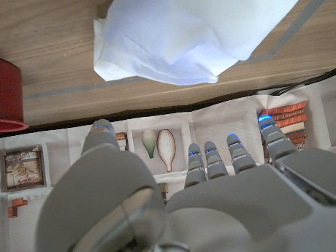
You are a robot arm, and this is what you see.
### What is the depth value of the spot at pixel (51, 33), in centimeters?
Roughly 19.3 centimeters.

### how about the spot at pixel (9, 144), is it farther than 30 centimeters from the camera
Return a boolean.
true

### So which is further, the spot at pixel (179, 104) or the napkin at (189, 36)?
The spot at pixel (179, 104) is further away.

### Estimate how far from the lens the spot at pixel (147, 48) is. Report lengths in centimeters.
Roughly 15.7 centimeters.

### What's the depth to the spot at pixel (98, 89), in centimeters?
Approximately 35.6 centimeters.

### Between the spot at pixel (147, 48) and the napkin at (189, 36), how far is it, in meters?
roughly 0.046 meters

